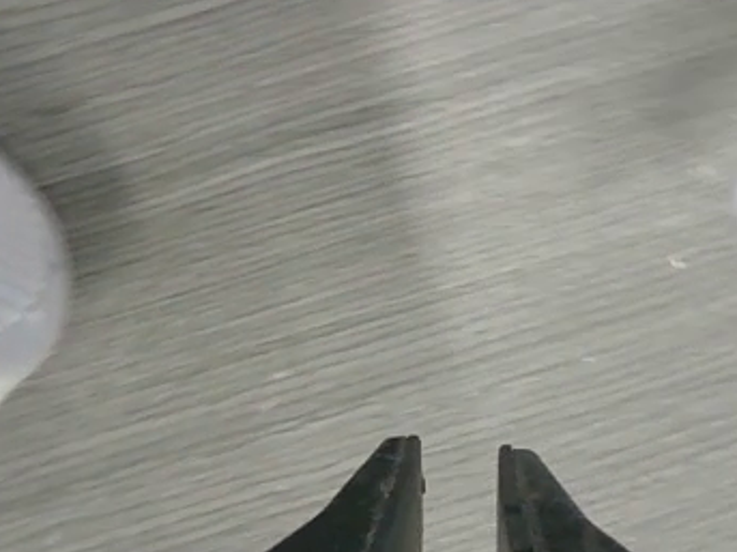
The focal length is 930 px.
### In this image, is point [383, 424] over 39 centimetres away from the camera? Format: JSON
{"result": false}

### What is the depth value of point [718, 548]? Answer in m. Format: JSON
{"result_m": 0.249}

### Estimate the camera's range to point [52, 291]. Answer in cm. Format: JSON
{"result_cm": 19.4}

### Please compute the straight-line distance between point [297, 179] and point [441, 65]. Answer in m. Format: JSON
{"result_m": 0.042}

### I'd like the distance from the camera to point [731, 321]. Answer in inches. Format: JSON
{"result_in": 9.1}

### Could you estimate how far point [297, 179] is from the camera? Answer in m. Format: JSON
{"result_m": 0.219}

